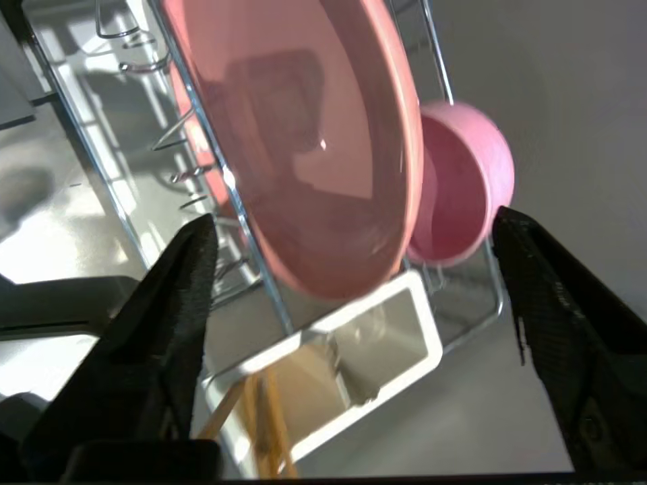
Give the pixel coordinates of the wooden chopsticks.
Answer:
(265, 417)

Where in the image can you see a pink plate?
(298, 135)

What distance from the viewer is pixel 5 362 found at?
519 mm

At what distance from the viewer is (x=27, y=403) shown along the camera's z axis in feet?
1.733

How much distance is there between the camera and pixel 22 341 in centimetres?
52.3

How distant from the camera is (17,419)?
0.527 m

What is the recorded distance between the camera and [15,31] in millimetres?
585

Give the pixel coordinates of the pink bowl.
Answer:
(466,182)

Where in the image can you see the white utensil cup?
(426,337)

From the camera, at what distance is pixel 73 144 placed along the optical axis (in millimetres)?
731
